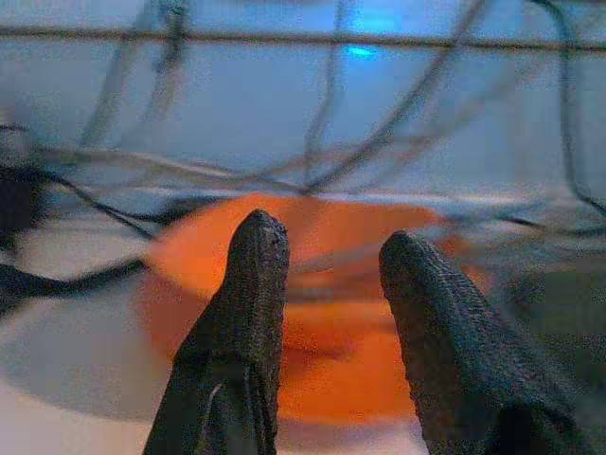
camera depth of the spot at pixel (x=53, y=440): 179 mm.
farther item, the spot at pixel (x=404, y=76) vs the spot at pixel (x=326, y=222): The spot at pixel (x=404, y=76).
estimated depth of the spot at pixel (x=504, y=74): 391 mm.
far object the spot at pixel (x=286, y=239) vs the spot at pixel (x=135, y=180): The spot at pixel (x=135, y=180).
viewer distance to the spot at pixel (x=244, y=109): 408 mm.
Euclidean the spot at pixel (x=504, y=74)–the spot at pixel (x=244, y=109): 271 mm.
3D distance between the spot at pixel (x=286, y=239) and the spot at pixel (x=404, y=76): 346 mm.
